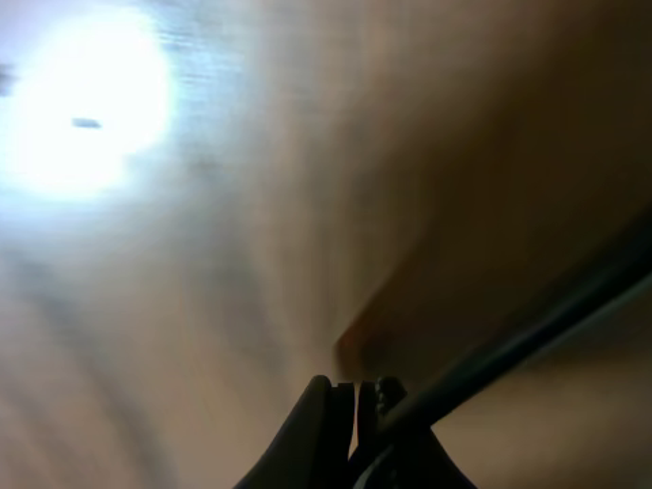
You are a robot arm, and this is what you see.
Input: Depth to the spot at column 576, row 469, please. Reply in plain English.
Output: About 4.7 inches from the camera.
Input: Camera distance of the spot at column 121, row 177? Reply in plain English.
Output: Roughly 3.0 inches.
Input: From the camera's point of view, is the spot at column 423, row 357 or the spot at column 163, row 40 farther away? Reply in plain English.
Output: I'd go with the spot at column 423, row 357.
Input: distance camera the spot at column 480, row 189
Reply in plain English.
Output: It's 2.9 inches away.
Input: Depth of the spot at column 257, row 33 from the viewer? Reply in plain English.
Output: 2.5 inches or so.
